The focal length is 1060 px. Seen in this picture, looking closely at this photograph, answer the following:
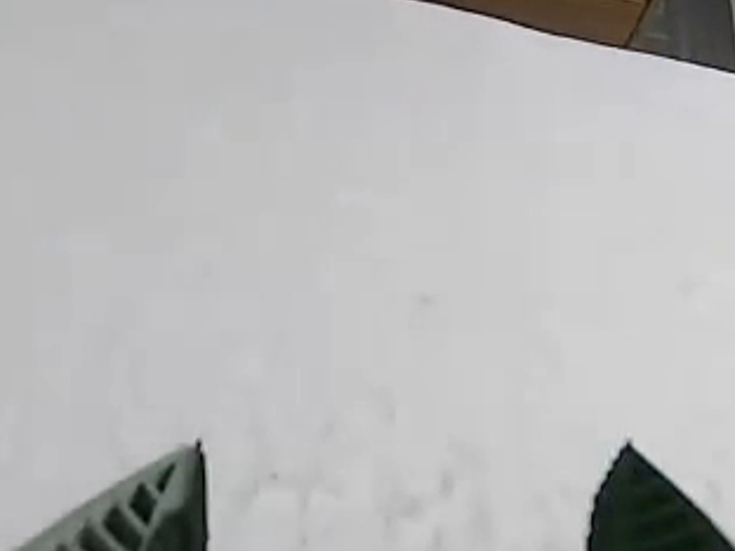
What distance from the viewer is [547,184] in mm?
500

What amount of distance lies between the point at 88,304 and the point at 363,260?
0.118 meters

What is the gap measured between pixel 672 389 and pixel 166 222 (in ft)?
0.715

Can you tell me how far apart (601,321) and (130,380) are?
198 mm

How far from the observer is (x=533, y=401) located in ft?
1.403

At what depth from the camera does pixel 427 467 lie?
40.1 cm

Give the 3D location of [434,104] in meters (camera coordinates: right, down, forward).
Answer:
(0.032, -0.082, 0.518)

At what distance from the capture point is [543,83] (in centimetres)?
54.0

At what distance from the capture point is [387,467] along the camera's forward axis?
397 mm

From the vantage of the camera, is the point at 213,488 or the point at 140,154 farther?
the point at 140,154

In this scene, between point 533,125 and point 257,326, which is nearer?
point 257,326

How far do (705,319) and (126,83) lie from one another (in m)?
0.278

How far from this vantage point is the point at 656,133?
0.534 m

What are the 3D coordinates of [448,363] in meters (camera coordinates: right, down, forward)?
(0.032, 0.035, 0.430)

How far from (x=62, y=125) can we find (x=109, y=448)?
0.532ft

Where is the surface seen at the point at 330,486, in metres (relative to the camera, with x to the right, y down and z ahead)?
(-0.013, 0.076, 0.387)

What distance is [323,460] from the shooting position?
0.393m

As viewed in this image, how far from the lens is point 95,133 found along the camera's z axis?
466mm

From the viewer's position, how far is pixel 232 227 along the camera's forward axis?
1.475 ft

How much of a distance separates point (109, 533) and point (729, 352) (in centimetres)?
39.3
